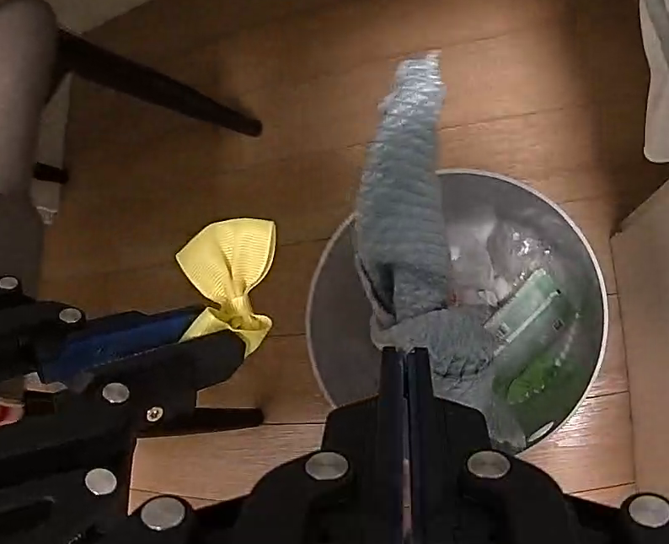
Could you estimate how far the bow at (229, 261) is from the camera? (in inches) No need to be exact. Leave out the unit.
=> 7
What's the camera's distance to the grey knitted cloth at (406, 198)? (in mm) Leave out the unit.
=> 144
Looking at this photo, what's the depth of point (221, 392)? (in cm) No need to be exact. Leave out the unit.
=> 75
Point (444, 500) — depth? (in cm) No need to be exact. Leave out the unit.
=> 8
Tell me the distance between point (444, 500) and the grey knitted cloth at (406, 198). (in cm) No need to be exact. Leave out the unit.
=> 9
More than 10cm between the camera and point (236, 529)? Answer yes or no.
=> no
